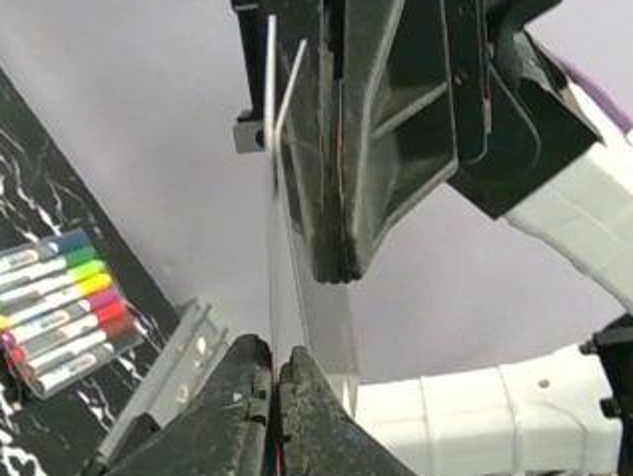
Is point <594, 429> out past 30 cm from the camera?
Yes.
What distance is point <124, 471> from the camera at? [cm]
8.9 cm.
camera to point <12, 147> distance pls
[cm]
69.0 cm.
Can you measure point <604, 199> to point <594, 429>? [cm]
16.4 cm.
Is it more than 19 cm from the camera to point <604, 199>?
Yes.
